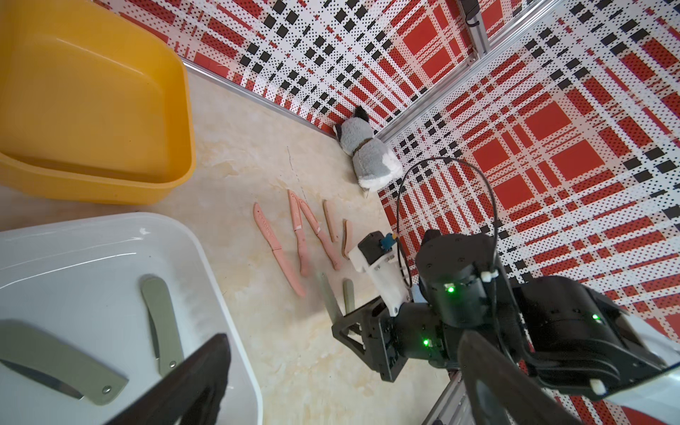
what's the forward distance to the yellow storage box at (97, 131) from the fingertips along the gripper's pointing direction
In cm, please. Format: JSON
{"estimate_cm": 24.1}
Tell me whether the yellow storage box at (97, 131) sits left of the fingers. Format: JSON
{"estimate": true}
